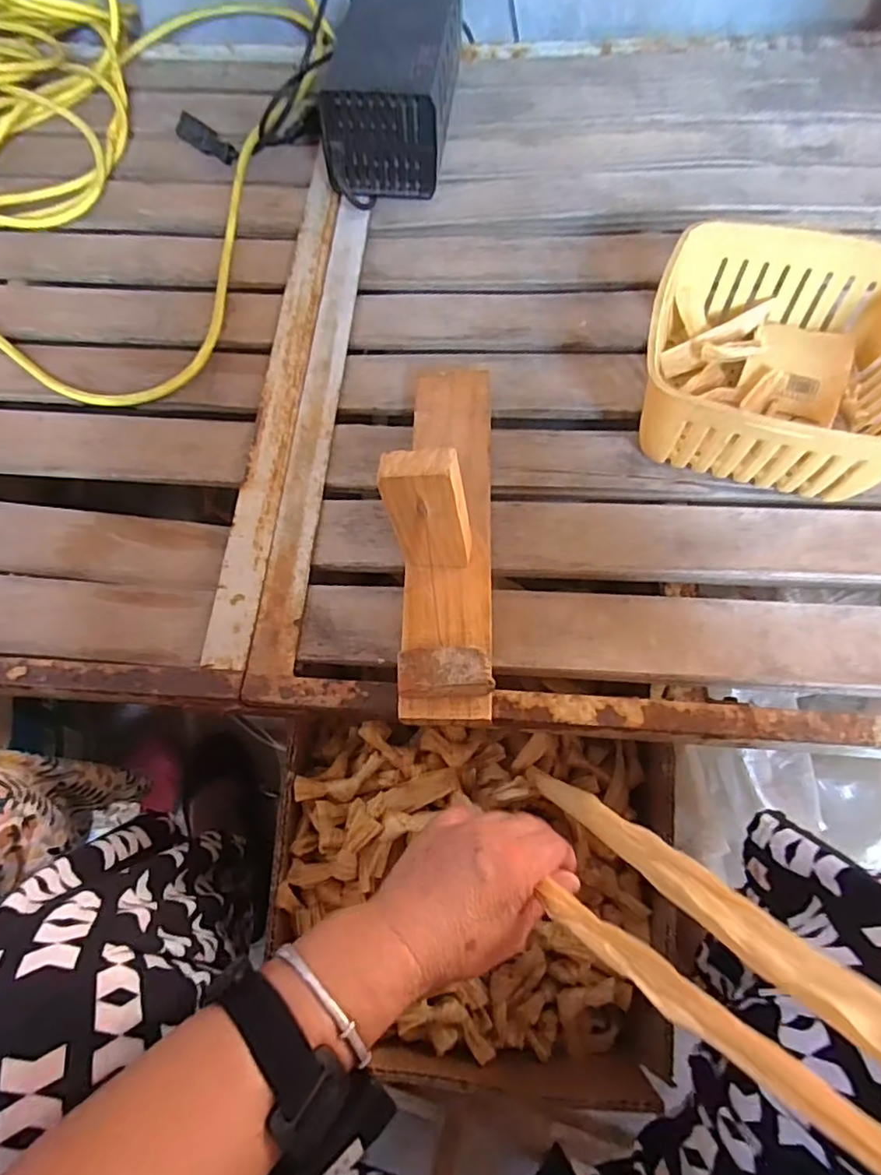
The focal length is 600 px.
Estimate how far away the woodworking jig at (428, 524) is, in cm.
38.2
